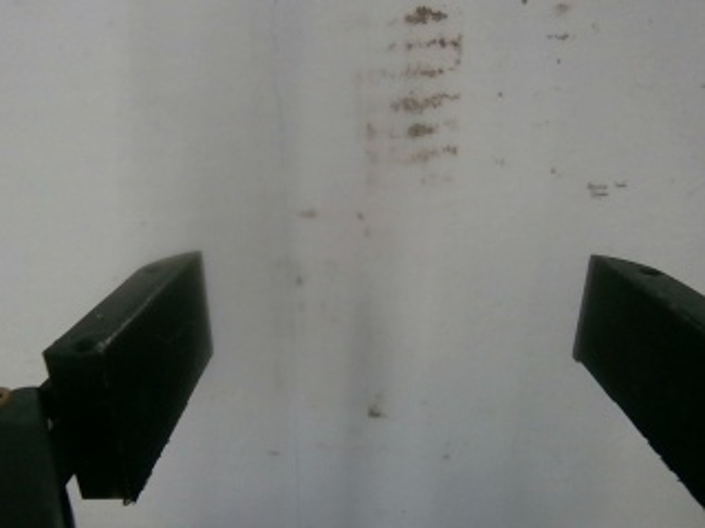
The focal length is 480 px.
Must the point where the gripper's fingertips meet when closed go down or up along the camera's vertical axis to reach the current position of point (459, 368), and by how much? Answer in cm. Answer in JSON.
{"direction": "down", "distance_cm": 4.2}

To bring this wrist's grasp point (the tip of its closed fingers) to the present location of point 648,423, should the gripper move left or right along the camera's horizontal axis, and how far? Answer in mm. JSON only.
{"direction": "right", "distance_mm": 44}

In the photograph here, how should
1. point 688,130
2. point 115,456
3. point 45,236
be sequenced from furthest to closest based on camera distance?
point 45,236 > point 688,130 > point 115,456

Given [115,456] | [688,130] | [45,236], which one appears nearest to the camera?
[115,456]

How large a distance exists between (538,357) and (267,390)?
0.428ft

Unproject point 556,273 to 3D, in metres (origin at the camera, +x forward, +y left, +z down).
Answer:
(0.213, -0.090, 0.004)

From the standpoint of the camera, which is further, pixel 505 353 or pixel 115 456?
pixel 505 353

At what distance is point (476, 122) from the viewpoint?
201mm

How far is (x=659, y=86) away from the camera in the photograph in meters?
0.193

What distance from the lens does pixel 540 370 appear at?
224mm

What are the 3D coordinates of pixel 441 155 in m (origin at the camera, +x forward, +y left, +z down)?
(0.205, -0.038, -0.047)

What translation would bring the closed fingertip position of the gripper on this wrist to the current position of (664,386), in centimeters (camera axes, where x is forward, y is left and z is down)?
(-3.3, -4.4, 1.3)

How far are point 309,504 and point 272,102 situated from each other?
20.2 cm

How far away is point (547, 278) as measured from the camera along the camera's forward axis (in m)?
0.214

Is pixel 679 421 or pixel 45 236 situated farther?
pixel 45 236

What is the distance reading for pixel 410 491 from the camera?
244 mm

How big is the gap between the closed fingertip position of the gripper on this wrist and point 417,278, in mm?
107

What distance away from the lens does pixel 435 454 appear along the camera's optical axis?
238mm

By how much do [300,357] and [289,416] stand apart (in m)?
0.033

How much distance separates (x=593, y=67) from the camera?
7.61 inches

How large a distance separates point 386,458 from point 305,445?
0.042m

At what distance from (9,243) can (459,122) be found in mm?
219

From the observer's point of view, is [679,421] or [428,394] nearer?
[679,421]

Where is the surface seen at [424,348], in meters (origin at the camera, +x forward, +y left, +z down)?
(0.225, -0.034, 0.040)

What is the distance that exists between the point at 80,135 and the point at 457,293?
186 mm

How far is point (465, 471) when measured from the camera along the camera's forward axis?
0.239 metres

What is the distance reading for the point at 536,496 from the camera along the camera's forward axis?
0.239 m
